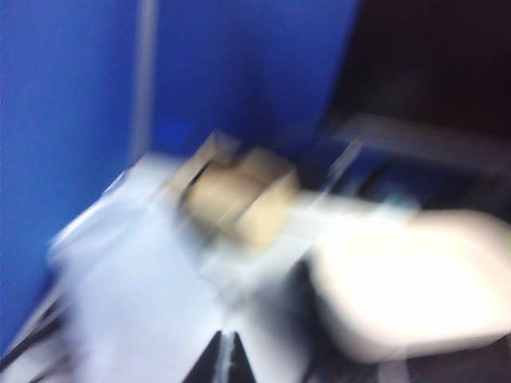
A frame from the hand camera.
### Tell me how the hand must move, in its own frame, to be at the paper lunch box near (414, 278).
right 13.5 cm / down 13.1 cm / forward 16.8 cm

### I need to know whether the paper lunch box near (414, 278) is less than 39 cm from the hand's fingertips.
yes

